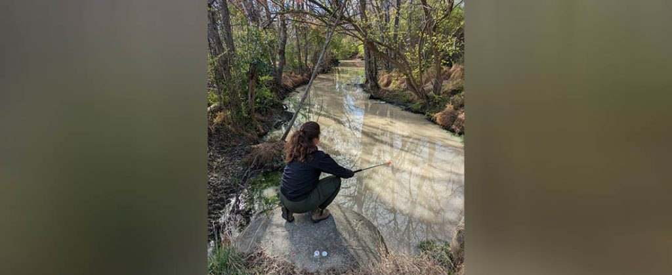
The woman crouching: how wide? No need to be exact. 0.6 metres
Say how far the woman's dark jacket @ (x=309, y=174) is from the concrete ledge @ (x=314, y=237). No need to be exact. 0.6 metres
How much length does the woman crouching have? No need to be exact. 0.9 metres
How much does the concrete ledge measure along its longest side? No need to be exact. 1.3 metres
